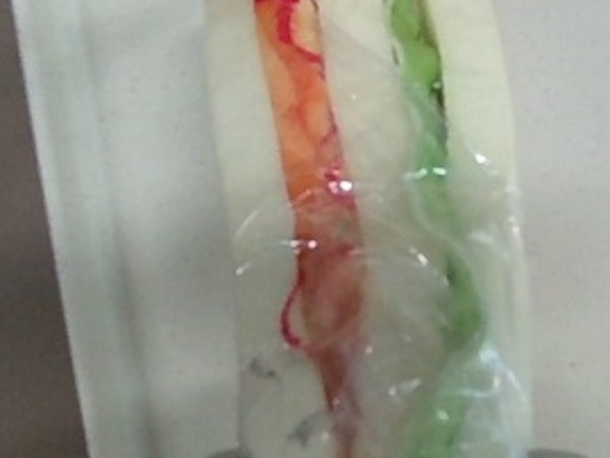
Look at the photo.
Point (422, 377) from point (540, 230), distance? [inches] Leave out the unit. 4
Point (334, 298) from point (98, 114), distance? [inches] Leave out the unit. 4
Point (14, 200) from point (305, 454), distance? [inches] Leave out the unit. 5
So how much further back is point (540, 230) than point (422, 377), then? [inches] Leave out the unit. 3
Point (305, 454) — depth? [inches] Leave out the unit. 5
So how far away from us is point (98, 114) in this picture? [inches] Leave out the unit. 9
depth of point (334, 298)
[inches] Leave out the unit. 5
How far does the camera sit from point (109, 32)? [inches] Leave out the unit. 9
